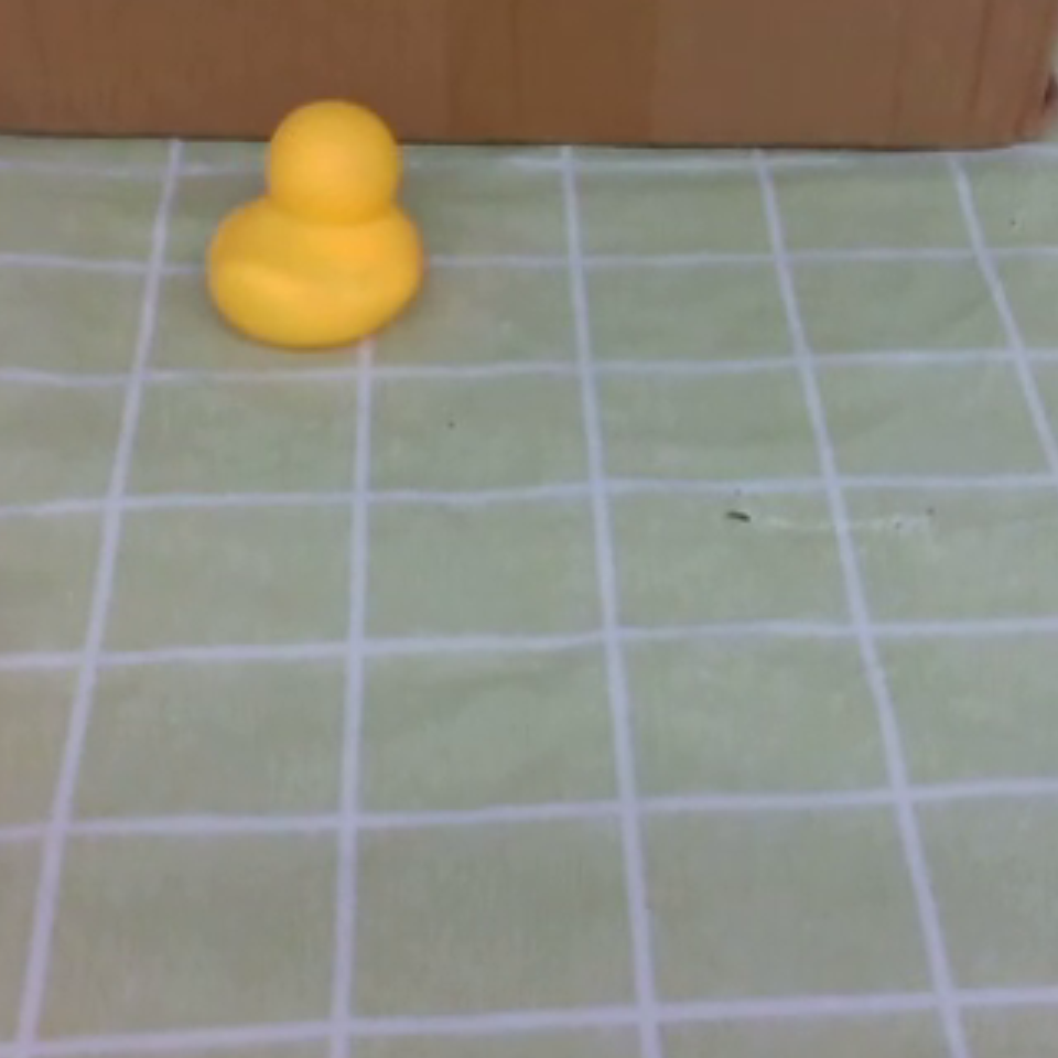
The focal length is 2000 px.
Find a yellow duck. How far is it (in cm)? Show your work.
Location: (315, 266)
Edges: (269, 341), (393, 134)
Apparent size = √((393 - 269)² + (341 - 134)²) = 241 px
Real size ≈ 5.2 cm
Depth = focal length · real size / apparent size = 2000 · 5.2 / 241 = 43.2 cm
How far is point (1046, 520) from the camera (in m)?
0.405
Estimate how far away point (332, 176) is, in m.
0.425
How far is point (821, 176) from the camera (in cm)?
49.5
